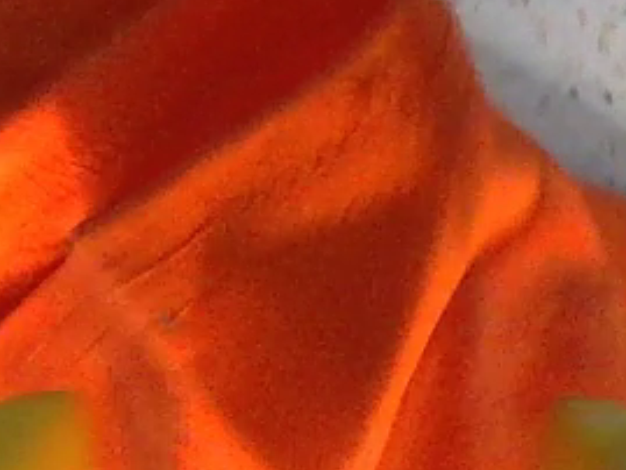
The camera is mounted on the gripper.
Q: What's the distance to pixel (168, 210) from the camera position? Use mm. Answer in JSON.
A: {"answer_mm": 168}
Q: Guess how far pixel (361, 24) is from the lens. Use mm. Answer in JSON.
A: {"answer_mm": 168}
Q: Quick one: depth of pixel (452, 238)? Use mm. Answer in JSON.
A: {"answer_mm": 179}
Q: What depth does the camera see pixel (8, 268) at? Use mm. Answer in JSON.
A: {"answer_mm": 179}
Q: Find the depth of pixel (343, 419). Use mm. Answer in JSON.
A: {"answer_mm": 168}
Q: Depth estimate for pixel (343, 124), please. Use mm. Answer in JSON.
A: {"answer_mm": 170}
